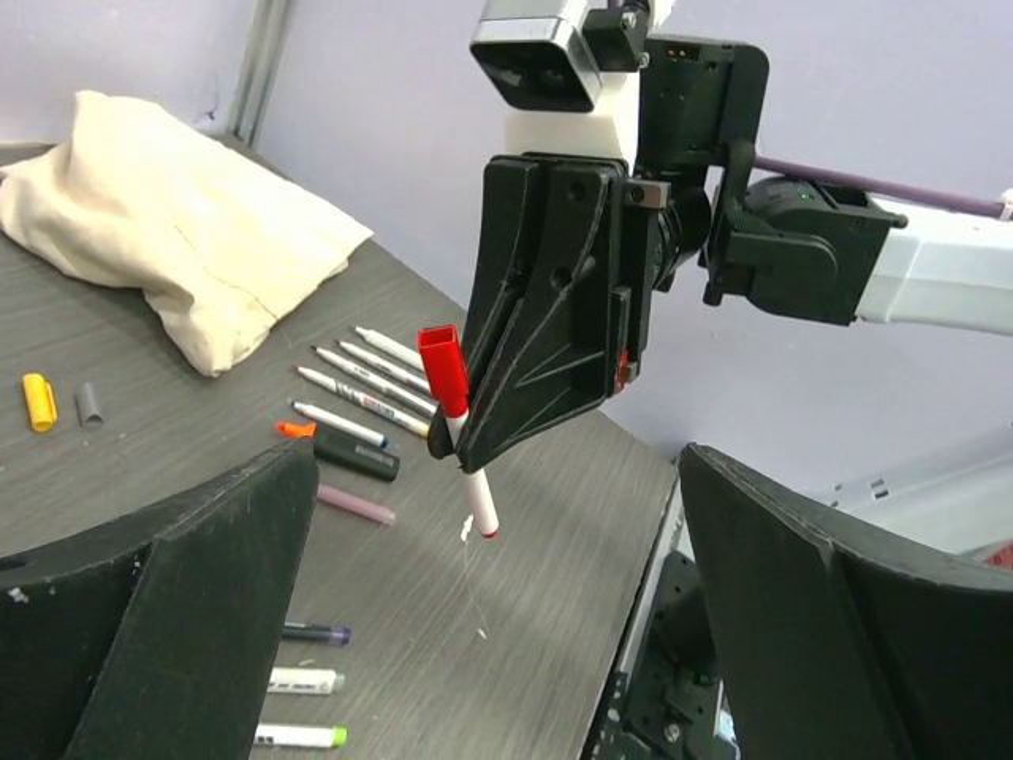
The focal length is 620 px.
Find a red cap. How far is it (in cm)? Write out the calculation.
Location: (437, 341)
Opposite edges: (433, 328), (459, 416)
Span in pixels = √((459 − 433)² + (416 − 328)²) = 92 px
True span ≈ 3.4 cm
Depth = focal length × true span ÷ span in pixels = 620 × 3.4 ÷ 92 = 22.9 cm
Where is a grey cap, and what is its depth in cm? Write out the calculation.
Location: (89, 412)
Opposite edges: (82, 386), (93, 426)
Span in pixels = √((93 − 82)² + (426 − 386)²) = 41 px
True span ≈ 2.8 cm
Depth = focal length × true span ÷ span in pixels = 620 × 2.8 ÷ 41 = 42.3 cm
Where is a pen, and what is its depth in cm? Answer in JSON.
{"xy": [318, 379], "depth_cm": 53.8}
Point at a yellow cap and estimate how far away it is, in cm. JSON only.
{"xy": [40, 399], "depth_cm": 39.5}
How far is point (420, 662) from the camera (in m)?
0.400
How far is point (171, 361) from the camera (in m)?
0.482
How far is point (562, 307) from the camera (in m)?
0.251
